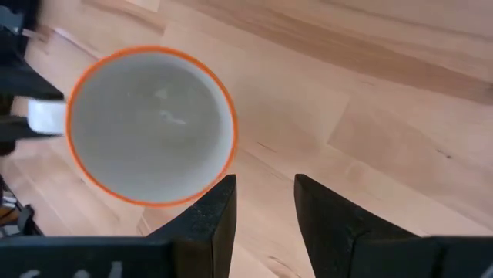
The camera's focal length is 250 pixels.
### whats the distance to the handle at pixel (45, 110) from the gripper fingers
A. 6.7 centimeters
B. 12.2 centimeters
B

